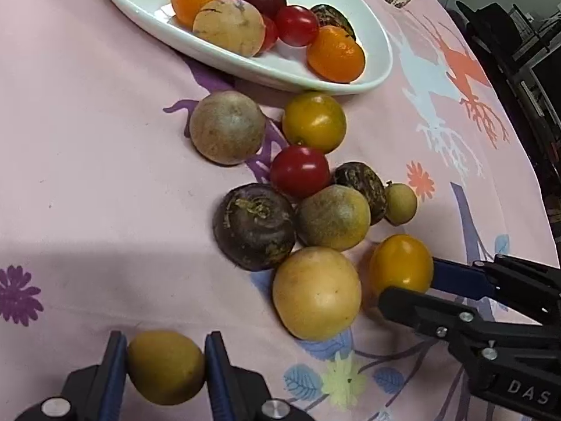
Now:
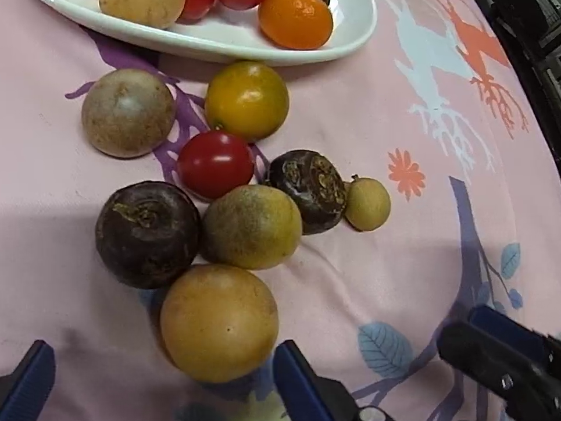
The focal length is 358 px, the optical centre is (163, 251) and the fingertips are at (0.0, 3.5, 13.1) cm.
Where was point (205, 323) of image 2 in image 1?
[319, 288]
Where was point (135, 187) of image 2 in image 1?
[247, 187]
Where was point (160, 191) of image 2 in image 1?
[266, 190]
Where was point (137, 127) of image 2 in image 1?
[246, 139]
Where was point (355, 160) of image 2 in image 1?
[383, 170]
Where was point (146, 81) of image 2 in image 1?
[249, 102]
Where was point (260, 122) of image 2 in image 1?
[329, 139]
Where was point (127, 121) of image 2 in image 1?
[240, 134]
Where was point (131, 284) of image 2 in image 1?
[248, 266]
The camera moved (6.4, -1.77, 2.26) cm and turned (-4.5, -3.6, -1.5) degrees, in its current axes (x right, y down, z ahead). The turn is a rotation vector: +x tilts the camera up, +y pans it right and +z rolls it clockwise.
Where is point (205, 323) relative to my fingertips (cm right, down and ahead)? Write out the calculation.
Match in image 1: (319, 288)
Lens distortion: too large to triangulate
Depth by eye ≈ 12.3 cm
Right of the camera = (x − centre x) × depth / focal length = (205 − 163) × 12.3 / 358 = 1.4 cm
Down from the camera = (y − centre y) × depth / focal length = (323 − 251) × 12.3 / 358 = 2.5 cm
From the fingertips = (right, down, depth) − fingertips = (1.4, 2.5, 12.3) − (0.0, 3.5, 13.1) = (1.4, -1.0, -0.8) cm
Between the fingers? maybe
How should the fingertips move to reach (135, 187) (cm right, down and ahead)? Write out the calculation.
Match in image 1: (247, 187)
Lens distortion: small
Corrected for the turn = (247, 187) rotated by (4.5, 3.6, 1.5) degrees = (275, 159)
Disparity in x = 275 − 135 = 140 px
Pixels from centre = 275 − 163 = 112 px
Depth = (focal length × move right − pixels from centre × move ahead) / disparity = (358 × 6.4 − 112 × 2.26) / 140 = (2291.2 − 253.12) / 140 = 2038.08 / 140 = 14.6 cm
Right of the camera = (x − centre x) × depth / focal length = (135 − 163) × 14.6 / 358 = -1.1 cm
Down from the camera = (y − centre y) × depth / focal length = (187 − 251) × 14.6 / 358 = -2.6 cm
From the fingertips = (right, down, depth) − fingertips = (-1.1, -2.6, 14.6) − (0.0, 3.5, 13.1) = (-1.1, -6.1, 1.5) cm
Between the fingers? no
